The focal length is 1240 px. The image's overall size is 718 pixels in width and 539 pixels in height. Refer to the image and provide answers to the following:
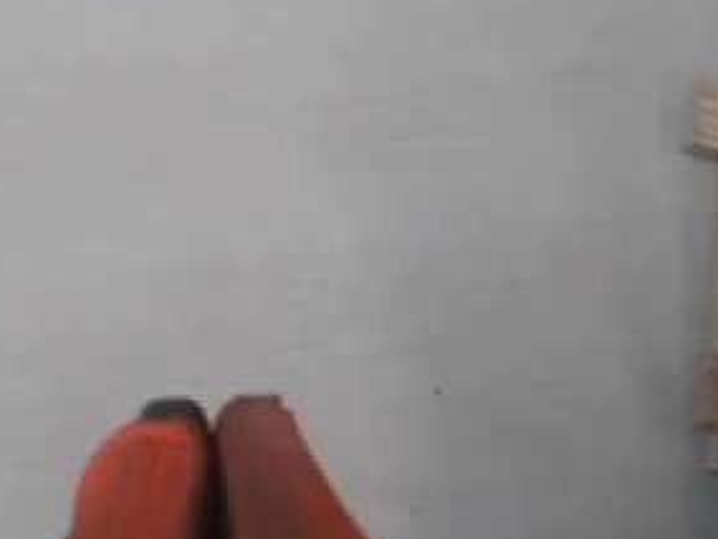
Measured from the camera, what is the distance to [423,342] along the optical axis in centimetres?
31.8

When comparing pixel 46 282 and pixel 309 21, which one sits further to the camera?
pixel 309 21

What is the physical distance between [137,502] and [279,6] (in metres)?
0.25

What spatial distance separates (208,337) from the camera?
300mm

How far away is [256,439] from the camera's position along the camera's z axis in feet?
0.35

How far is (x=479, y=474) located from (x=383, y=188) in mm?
74

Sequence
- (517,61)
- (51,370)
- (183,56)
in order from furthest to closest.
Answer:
(517,61)
(183,56)
(51,370)

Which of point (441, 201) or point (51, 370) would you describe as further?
point (441, 201)

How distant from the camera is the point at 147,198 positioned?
303 mm

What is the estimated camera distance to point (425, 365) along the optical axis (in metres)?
0.32

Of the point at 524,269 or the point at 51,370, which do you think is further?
the point at 524,269

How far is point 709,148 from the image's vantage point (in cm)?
35.2

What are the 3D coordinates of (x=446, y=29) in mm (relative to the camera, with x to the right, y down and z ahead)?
(24, -66, 342)

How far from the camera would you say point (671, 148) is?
35.4 cm

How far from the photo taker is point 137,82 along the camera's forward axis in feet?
1.01

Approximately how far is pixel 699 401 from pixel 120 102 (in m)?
0.16

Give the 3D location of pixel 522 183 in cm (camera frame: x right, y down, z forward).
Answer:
(4.3, -2.3, 33.7)

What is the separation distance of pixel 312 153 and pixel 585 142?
7.7 cm

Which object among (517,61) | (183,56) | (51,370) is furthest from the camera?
(517,61)

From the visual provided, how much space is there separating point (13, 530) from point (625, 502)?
0.490 feet

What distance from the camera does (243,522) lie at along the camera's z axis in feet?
0.31

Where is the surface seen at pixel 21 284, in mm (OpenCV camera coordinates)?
(-79, 4, 288)

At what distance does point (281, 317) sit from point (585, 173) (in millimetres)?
95
